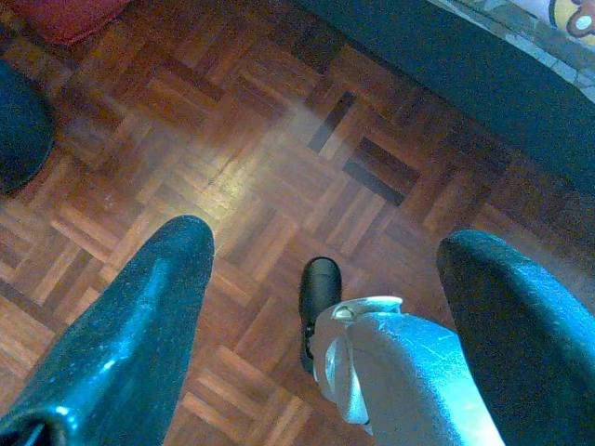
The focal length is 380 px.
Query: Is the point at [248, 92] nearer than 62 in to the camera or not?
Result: Yep.
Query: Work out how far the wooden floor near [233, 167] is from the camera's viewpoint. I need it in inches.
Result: 26 in.
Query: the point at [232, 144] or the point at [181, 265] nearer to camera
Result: The point at [181, 265].
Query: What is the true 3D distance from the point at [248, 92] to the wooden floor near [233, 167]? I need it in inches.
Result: 6 in.
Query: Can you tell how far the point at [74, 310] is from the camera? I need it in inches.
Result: 26 in.
